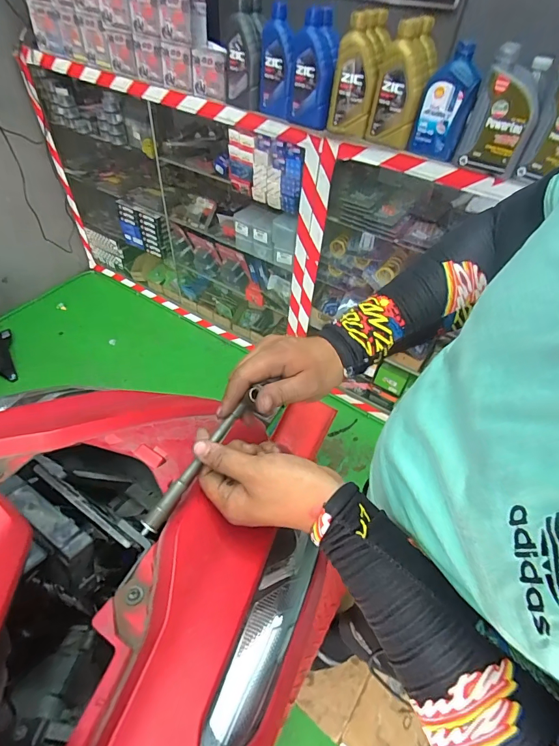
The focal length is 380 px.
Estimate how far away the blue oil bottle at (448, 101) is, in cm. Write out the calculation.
Endpoints: (471, 41), (424, 156)
Actual size: about 29.7 cm
Apparent size = sqrt((471 - 424)^2 + (156 - 41)^2) = 124 px
Depth = focal length * actual size / apparent size = 380 * 29.7 / 124 = 91.0 cm
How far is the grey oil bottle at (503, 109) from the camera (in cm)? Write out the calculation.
Endpoints: (520, 44), (472, 168)
Actual size: about 30.2 cm
Apparent size = sqrt((520 - 472)^2 + (168 - 44)^2) = 133 px
Depth = focal length * actual size / apparent size = 380 * 30.2 / 133 = 86.3 cm
